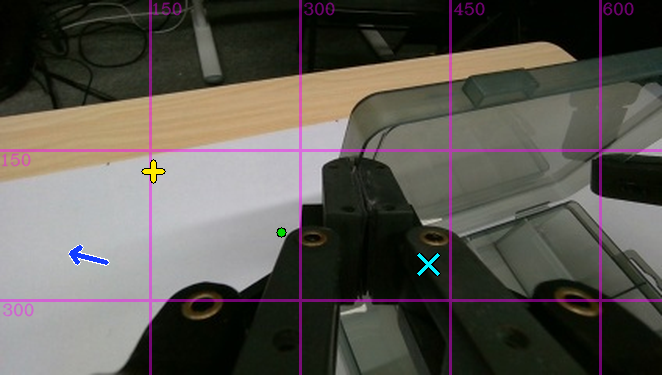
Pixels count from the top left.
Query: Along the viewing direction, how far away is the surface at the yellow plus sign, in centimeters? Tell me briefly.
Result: Roughly 27.1 cm.
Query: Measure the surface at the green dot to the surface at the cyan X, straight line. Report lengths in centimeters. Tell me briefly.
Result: They're about 19.5 cm apart.
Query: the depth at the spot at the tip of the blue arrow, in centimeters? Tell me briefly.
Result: Maybe 22.6 cm.
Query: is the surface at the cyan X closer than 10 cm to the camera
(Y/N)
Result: Y
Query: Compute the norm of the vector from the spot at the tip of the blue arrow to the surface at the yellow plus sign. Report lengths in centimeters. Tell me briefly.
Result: Around 8.1 cm, point to point.
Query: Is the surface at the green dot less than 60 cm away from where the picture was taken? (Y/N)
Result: Y
